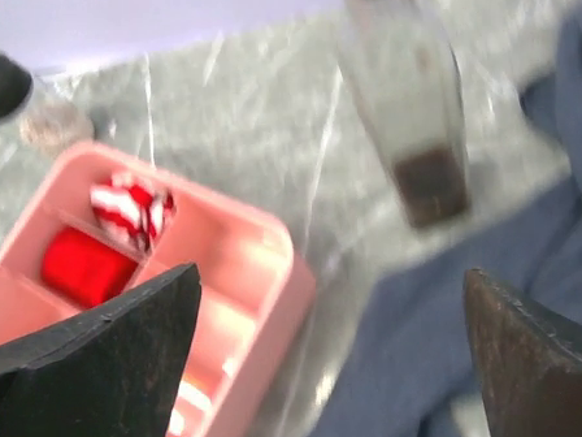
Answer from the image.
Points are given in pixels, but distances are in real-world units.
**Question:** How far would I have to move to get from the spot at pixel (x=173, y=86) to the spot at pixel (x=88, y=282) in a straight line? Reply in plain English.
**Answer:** Looks like 23.2 centimetres.

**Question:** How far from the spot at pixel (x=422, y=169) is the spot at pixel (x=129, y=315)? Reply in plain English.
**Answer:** Approximately 23.7 centimetres.

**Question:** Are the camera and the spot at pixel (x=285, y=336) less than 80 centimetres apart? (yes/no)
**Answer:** yes

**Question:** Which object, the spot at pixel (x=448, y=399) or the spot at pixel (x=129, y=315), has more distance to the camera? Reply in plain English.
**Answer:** Farther: the spot at pixel (x=448, y=399)

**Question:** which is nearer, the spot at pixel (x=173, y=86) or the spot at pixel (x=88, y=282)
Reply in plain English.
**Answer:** The spot at pixel (x=88, y=282), by the look of it.

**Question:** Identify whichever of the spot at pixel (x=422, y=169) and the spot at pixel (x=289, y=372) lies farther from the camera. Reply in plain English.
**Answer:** Probably the spot at pixel (x=289, y=372).

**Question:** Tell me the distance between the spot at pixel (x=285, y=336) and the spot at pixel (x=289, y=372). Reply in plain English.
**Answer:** Best guess: 3.8 centimetres.

